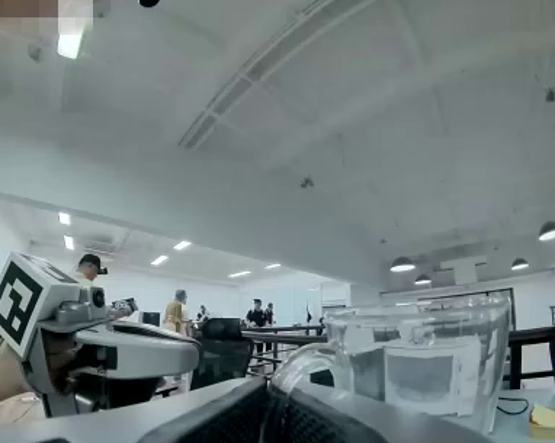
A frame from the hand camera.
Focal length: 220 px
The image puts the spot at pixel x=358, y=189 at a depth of 4.12 metres.
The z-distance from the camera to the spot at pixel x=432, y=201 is 4.20 metres.
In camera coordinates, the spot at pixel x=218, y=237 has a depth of 3.15 metres.
